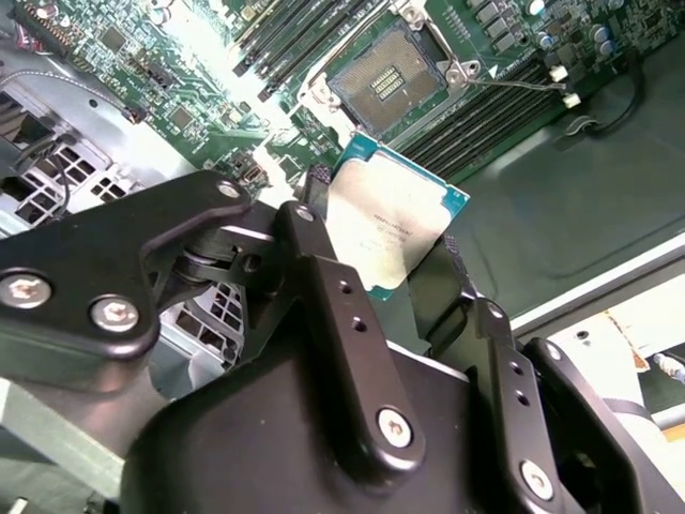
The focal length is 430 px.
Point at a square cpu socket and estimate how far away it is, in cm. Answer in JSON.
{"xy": [393, 75], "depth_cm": 26.7}
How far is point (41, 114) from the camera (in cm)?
28.7
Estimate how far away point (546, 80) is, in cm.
26.4
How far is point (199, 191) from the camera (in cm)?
10.2
